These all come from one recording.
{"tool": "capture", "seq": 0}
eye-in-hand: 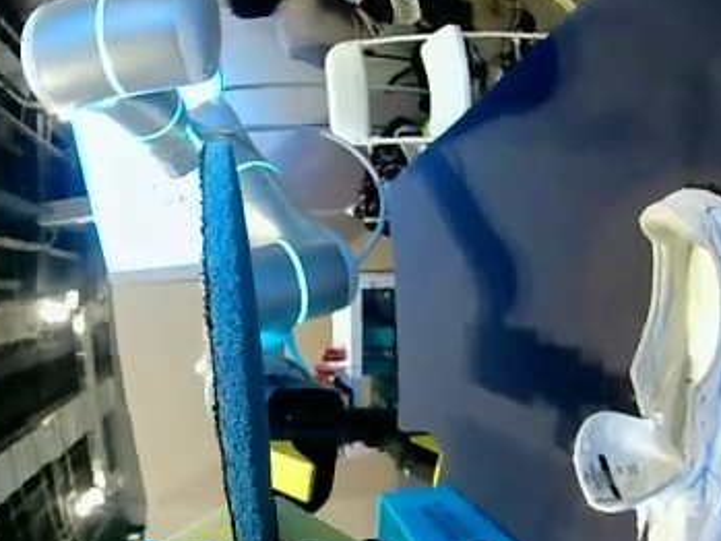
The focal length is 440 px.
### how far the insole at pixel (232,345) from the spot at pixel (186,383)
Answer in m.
Roughly 2.48 m

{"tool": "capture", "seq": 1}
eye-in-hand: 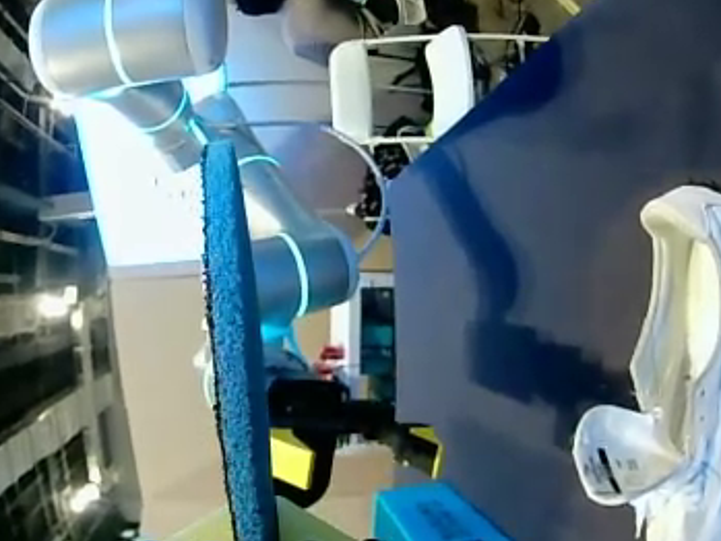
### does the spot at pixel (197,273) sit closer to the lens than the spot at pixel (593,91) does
No

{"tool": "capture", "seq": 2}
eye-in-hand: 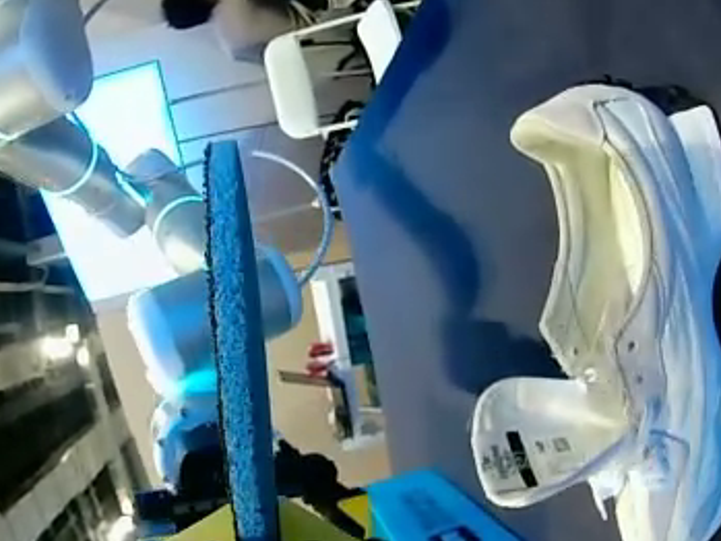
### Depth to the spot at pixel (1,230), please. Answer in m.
Roughly 4.66 m

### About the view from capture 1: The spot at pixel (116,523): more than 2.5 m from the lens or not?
Yes

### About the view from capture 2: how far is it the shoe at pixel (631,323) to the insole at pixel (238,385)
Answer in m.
Roughly 0.16 m

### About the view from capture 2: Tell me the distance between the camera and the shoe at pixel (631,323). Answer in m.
Roughly 0.16 m

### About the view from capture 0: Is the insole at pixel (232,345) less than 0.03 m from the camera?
No

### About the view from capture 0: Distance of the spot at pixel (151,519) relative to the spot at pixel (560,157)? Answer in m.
Roughly 2.89 m

